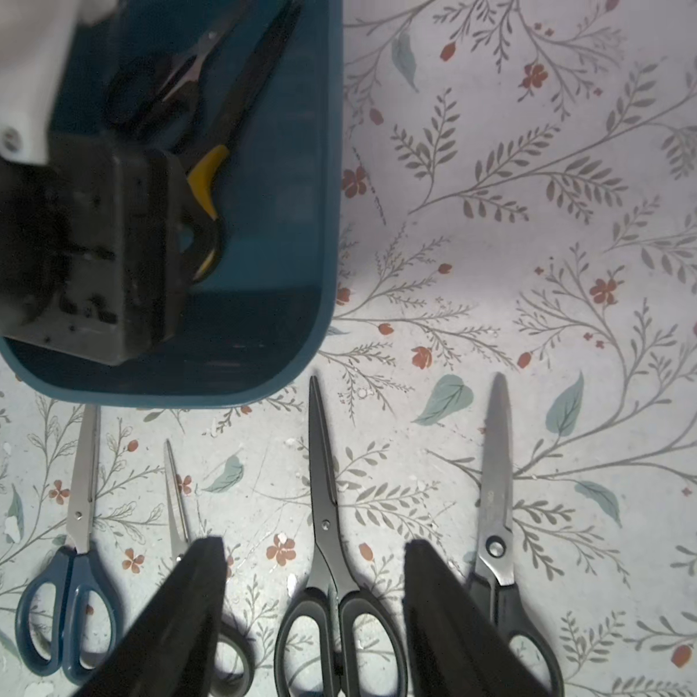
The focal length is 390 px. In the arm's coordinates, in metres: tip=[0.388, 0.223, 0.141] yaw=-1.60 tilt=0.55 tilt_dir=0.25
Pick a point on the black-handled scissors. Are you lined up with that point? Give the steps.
Black-handled scissors: pixel (331, 596)
Where the gripper would land: (349, 454)
Error right in the image ≈ -0.010 m
Error up in the image ≈ -0.073 m
Image right, in the arm's axes = (cos(yaw), sin(yaw)) = (cos(-1.60), sin(-1.60)) = (-0.029, -1.000)
Image up, in the arm's axes = (-sin(yaw), cos(yaw)) = (1.000, -0.029)
Move = error right · image right + error up · image up = -0.010 · (-0.029, -1.000) + (-0.073) · (1.000, -0.029) = (-0.073, 0.012) m
Goal = tip + move = (0.388, 0.223) + (-0.073, 0.012) = (0.315, 0.235) m
Length of the move = √((-0.073)² + 0.012²) = 0.074 m
Lined up (within 0.02 m)? 0.074 ≥ 0.02, so no
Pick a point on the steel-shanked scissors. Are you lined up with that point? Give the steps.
Steel-shanked scissors: pixel (76, 574)
Where the gripper would land: (349, 454)
Error right in the image ≈ -0.164 m
Error up in the image ≈ -0.071 m
Image right, in the arm's axes = (cos(yaw), sin(yaw)) = (cos(-1.60), sin(-1.60)) = (-0.029, -1.000)
Image up, in the arm's axes = (-sin(yaw), cos(yaw)) = (1.000, -0.029)
Move = error right · image right + error up · image up = -0.164 · (-0.029, -1.000) + (-0.071) · (1.000, -0.029) = (-0.066, 0.166) m
Goal = tip + move = (0.388, 0.223) + (-0.066, 0.166) = (0.322, 0.389) m
Length of the move = √((-0.066)² + 0.166²) = 0.179 m
Lined up (within 0.02 m)? 0.179 ≥ 0.02, so no
